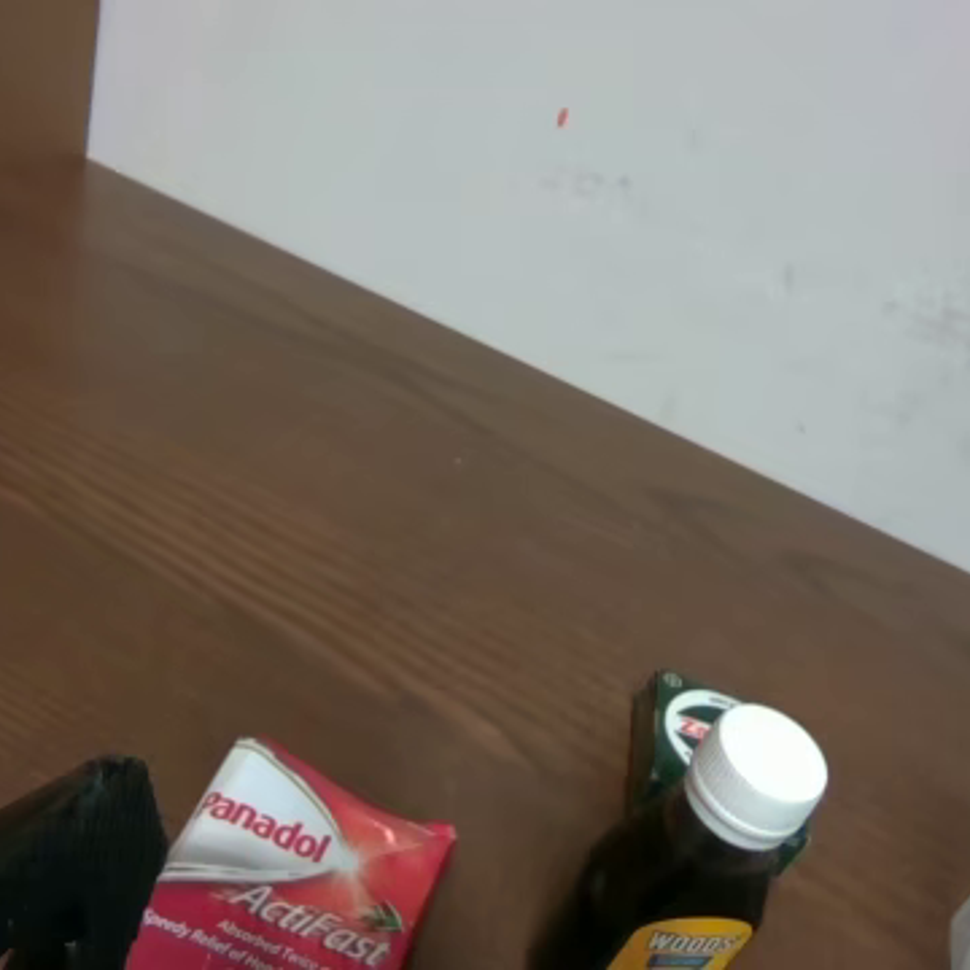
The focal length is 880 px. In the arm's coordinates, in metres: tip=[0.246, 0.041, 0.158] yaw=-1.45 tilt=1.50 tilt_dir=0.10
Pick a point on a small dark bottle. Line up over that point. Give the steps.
Small dark bottle: pixel (664, 906)
Going straight down, the gripper lands: below the image
Error right in the image ≈ 0.070 m
Error up in the image ≈ 0.069 m
Image right, in the arm's axes = (cos(yaw), sin(yaw)) = (cos(-1.45), sin(-1.45)) = (0.121, -0.993)
Image up, in the arm's axes = (-sin(yaw), cos(yaw)) = (0.993, 0.121)
Move = error right * image right + error up * image up = 0.070 * (0.121, -0.993) + 0.069 * (0.993, 0.121) = (0.077, -0.061) m
Target = tip + move = (0.246, 0.041) + (0.077, -0.061) = (0.323, -0.020) m
Length of the move = sqrt(0.077^2 + (-0.061)^2) = 0.098 m
Lined up before moving (within 0.02 m)? 0.098 >= 0.02, so no
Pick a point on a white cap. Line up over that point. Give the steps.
White cap: pixel (758, 769)
Going straight down, the gripper lands: below the image
Error right in the image ≈ 0.075 m
Error up in the image ≈ 0.078 m
Image right, in the arm's axes = (cos(yaw), sin(yaw)) = (cos(-1.45), sin(-1.45)) = (0.121, -0.993)
Image up, in the arm's axes = (-sin(yaw), cos(yaw)) = (0.993, 0.121)
Move = error right * image right + error up * image up = 0.075 * (0.121, -0.993) + 0.078 * (0.993, 0.121) = (0.087, -0.065) m
Target = tip + move = (0.246, 0.041) + (0.087, -0.065) = (0.333, -0.024) m
Length of the move = sqrt(0.087^2 + (-0.065)^2) = 0.109 m
Lined up before moving (within 0.02 m)? 0.109 >= 0.02, so no
